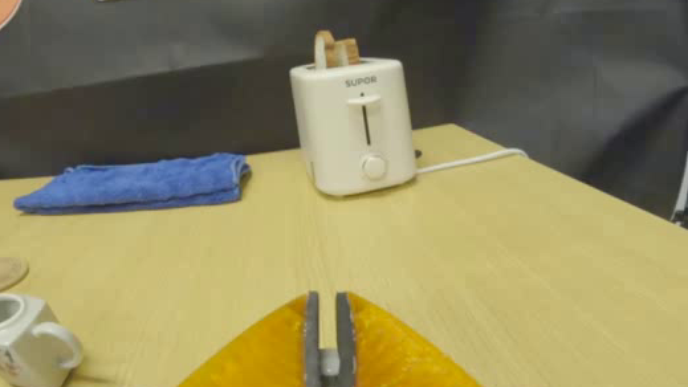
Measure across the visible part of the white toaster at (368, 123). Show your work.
True span ≈ 13.3 cm
Edges: (299, 134), (409, 118)
Span in the image = √((409 − 299)² + (134 − 118)²) = 111 px
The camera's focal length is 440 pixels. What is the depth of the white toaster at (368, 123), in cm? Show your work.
Distance from the camera = focal length × true span ÷ span in the image = 440 × 13.3 ÷ 111 = 52.7 cm
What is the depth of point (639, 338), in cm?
17.6
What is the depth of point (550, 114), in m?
0.708
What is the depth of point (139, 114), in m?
0.784
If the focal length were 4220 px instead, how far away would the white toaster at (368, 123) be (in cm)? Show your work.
Distance from the camera = focal length × true span ÷ span in the image = 4220 × 13.3 ÷ 111 = 505.6 cm
